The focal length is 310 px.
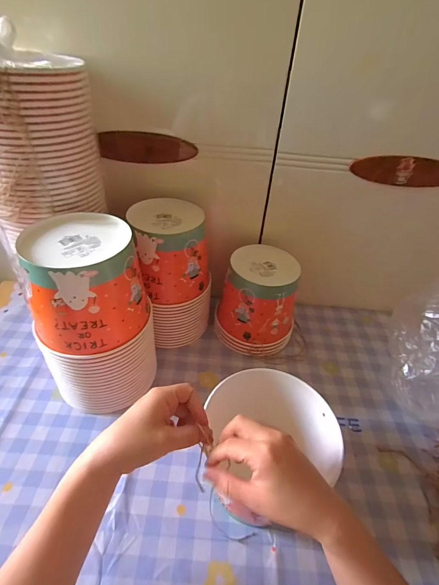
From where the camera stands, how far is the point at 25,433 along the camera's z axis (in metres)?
0.46

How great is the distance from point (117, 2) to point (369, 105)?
54.2 cm

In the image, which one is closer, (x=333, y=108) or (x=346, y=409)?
(x=346, y=409)

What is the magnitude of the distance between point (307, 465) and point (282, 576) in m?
0.20

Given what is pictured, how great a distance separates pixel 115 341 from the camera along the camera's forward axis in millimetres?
411

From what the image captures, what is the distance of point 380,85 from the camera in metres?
0.67

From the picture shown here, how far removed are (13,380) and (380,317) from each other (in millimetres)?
736

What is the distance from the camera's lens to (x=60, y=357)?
0.42 meters

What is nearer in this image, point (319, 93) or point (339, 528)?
point (339, 528)

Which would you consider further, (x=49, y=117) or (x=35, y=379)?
(x=35, y=379)

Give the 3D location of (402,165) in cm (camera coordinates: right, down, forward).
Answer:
(30.9, -21.4, 52.3)

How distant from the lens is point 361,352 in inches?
24.90

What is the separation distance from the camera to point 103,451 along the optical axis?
274 mm

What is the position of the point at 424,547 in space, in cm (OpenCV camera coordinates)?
(26.1, 32.4, 39.4)

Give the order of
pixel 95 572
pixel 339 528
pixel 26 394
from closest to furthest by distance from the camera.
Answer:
pixel 339 528 < pixel 95 572 < pixel 26 394

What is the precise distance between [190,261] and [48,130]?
25.7 cm

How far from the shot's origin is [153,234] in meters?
0.49

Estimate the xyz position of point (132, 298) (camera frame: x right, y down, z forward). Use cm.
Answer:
(-11.5, 0.8, 40.9)

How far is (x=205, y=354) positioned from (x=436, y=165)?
523mm

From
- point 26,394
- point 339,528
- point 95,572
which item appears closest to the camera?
point 339,528

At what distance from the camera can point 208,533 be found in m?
0.39

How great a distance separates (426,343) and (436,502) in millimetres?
221

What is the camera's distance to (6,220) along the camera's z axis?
17.02 inches
